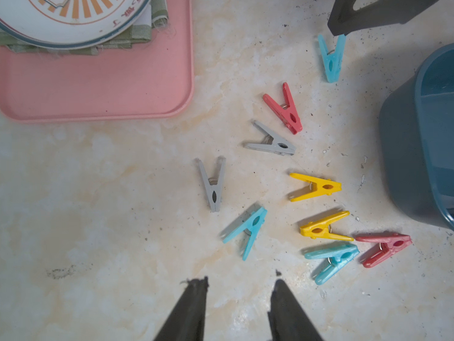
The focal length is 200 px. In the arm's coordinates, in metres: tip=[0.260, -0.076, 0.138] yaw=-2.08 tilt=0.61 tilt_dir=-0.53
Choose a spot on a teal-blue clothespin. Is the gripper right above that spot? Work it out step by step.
Teal-blue clothespin: at (251, 225)
Where the gripper would land: (229, 236)
Gap right in the image: about 0.024 m
Gap up in the image: about 0.011 m
Image right, in the arm's axes = (cos(yaw), sin(yaw)) = (cos(-2.08), sin(-2.08)) = (-0.487, -0.873)
Image up, in the arm's axes = (-sin(yaw), cos(yaw)) = (0.873, -0.487)
Move = gap right * image right + gap up * image up = 0.024 * (-0.487, -0.873) + 0.011 * (0.873, -0.487) = (-0.002, -0.026) m
New position = tip + move = (0.260, -0.076) + (-0.002, -0.026) = (0.258, -0.102) m
Length of the move = sqrt((-0.002)^2 + (-0.026)^2) = 0.026 m
Lined up (within 0.02 m)? 0.026 >= 0.02, so no
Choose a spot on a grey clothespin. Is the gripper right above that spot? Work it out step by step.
Grey clothespin: at (277, 145)
Where the gripper would land: (229, 236)
Gap right in the image: about 0.053 m
Gap up in the image: about 0.089 m
Image right, in the arm's axes = (cos(yaw), sin(yaw)) = (cos(-2.08), sin(-2.08)) = (-0.487, -0.873)
Image up, in the arm's axes = (-sin(yaw), cos(yaw)) = (0.873, -0.487)
Move = gap right * image right + gap up * image up = 0.053 * (-0.487, -0.873) + 0.089 * (0.873, -0.487) = (0.052, -0.090) m
New position = tip + move = (0.260, -0.076) + (0.052, -0.090) = (0.312, -0.166) m
Length of the move = sqrt(0.052^2 + (-0.090)^2) = 0.104 m
Lined up (within 0.02 m)? 0.104 >= 0.02, so no
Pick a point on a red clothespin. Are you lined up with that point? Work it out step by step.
Red clothespin: at (286, 112)
Where the gripper would land: (229, 236)
Gap right in the image: about 0.063 m
Gap up in the image: about 0.125 m
Image right, in the arm's axes = (cos(yaw), sin(yaw)) = (cos(-2.08), sin(-2.08)) = (-0.487, -0.873)
Image up, in the arm's axes = (-sin(yaw), cos(yaw)) = (0.873, -0.487)
Move = gap right * image right + gap up * image up = 0.063 * (-0.487, -0.873) + 0.125 * (0.873, -0.487) = (0.078, -0.116) m
New position = tip + move = (0.260, -0.076) + (0.078, -0.116) = (0.338, -0.192) m
Length of the move = sqrt(0.078^2 + (-0.116)^2) = 0.140 m
Lined up (within 0.02 m)? 0.140 >= 0.02, so no
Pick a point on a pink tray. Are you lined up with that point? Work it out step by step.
Pink tray: at (138, 82)
Where the gripper would land: (229, 236)
Gap right in the image: about -0.105 m
Gap up in the image: about 0.163 m
Image right, in the arm's axes = (cos(yaw), sin(yaw)) = (cos(-2.08), sin(-2.08)) = (-0.487, -0.873)
Image up, in the arm's axes = (-sin(yaw), cos(yaw)) = (0.873, -0.487)
Move = gap right * image right + gap up * image up = -0.105 * (-0.487, -0.873) + 0.163 * (0.873, -0.487) = (0.193, 0.012) m
New position = tip + move = (0.260, -0.076) + (0.193, 0.012) = (0.453, -0.064) m
Length of the move = sqrt(0.193^2 + 0.012^2) = 0.193 m
Lined up (within 0.02 m)? 0.193 >= 0.02, so no
